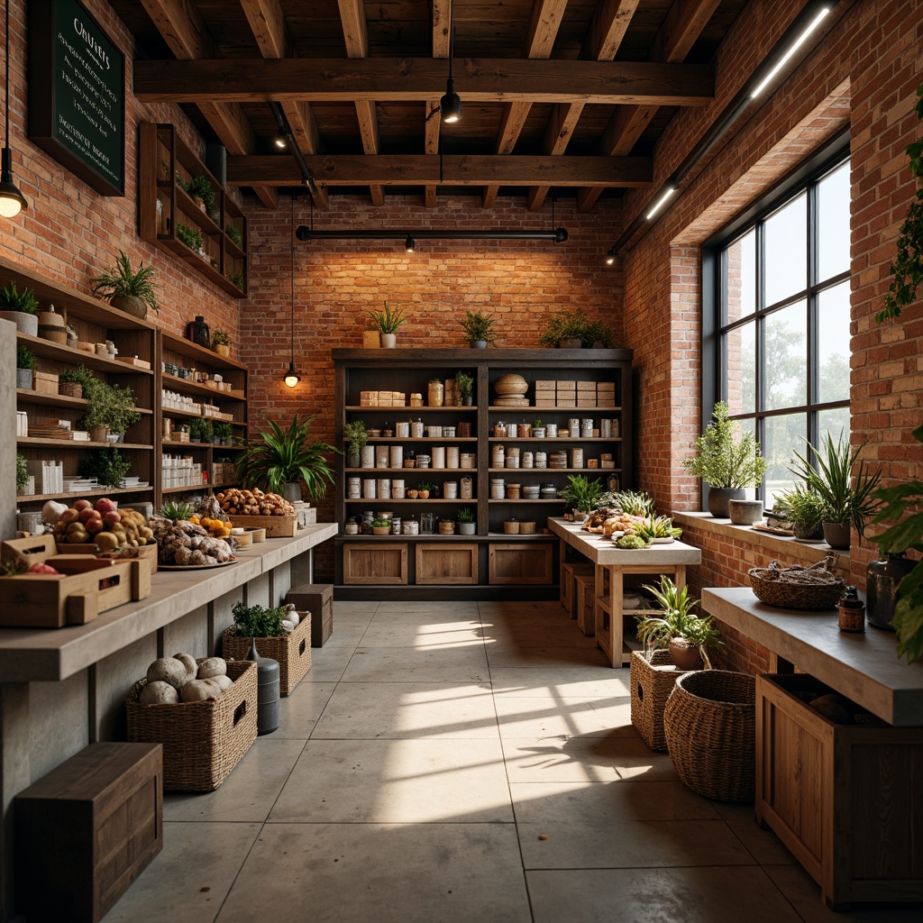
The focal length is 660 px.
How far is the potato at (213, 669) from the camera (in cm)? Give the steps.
Edges: (198, 669), (226, 666)
Physical span ≈ 13.7 cm
Apparent span = √((226 − 198)² + (669 − 666)²) = 28 px
Depth = focal length × physical span / apparent span = 660 × 13.7 / 28 = 322.9 cm
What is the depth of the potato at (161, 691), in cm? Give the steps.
Edges: (138, 698), (179, 696)
Physical span ≈ 17.1 cm
Apparent span = √((179 − 138)² + (698 − 696)²) = 41 px
Depth = focal length × physical span / apparent span = 660 × 17.1 / 41 = 275.3 cm
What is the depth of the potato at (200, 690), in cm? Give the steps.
Edges: (179, 694), (221, 690)
Physical span ≈ 18.6 cm
Apparent span = √((221 − 179)² + (694 − 690)²) = 42 px
Depth = focal length × physical span / apparent span = 660 × 18.6 / 42 = 292.3 cm
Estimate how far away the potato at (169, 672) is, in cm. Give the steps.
Edges: (146, 675), (188, 675)
Physical span ≈ 18.8 cm
Apparent span = 188 − 146 = 42 px
Depth = focal length × physical span / apparent span = 660 × 18.8 / 42 = 295.4 cm
